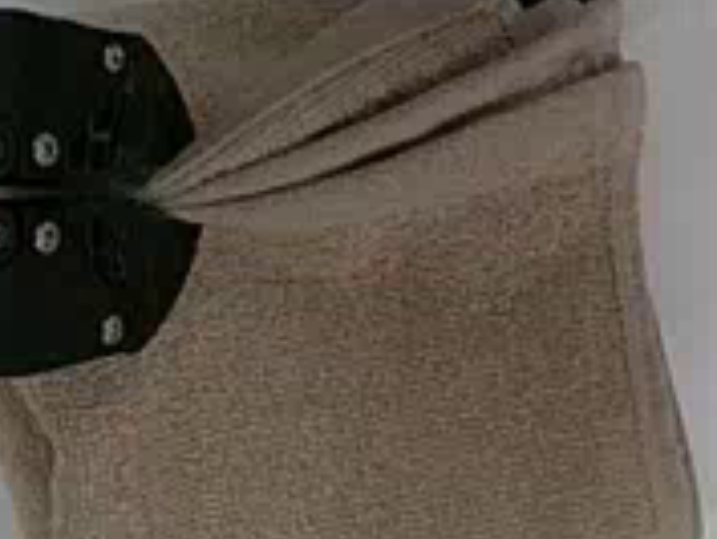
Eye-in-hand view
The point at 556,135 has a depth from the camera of twenty-five centimetres.
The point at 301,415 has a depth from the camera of twenty-six centimetres.
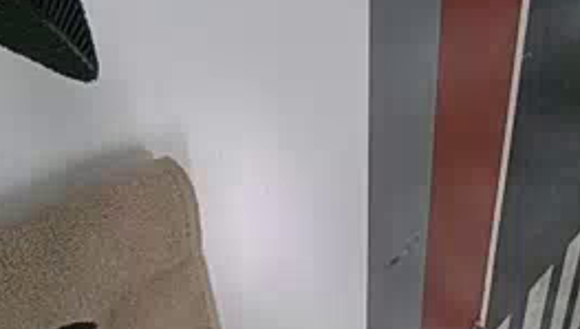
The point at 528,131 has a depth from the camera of three hundred fifteen centimetres.
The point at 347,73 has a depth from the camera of forty-two centimetres.
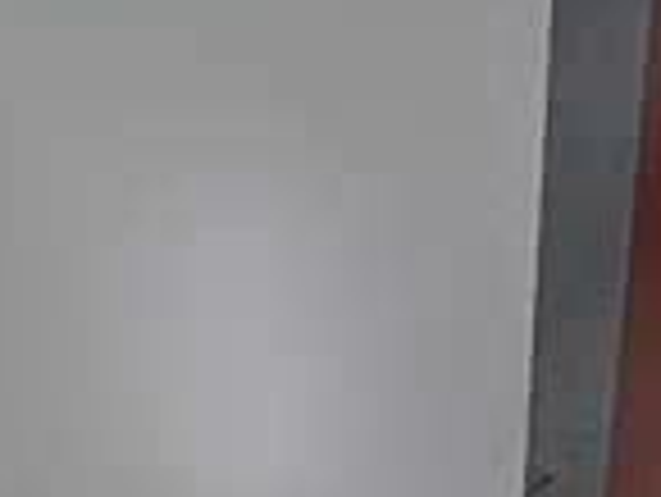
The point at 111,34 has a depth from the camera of twenty-eight centimetres.
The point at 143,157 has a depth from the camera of thirty centimetres.
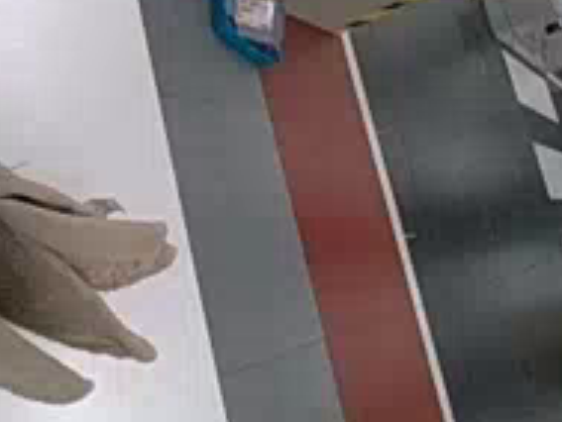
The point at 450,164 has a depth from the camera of four hundred eight centimetres.
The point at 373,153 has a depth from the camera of three hundred eleven centimetres.
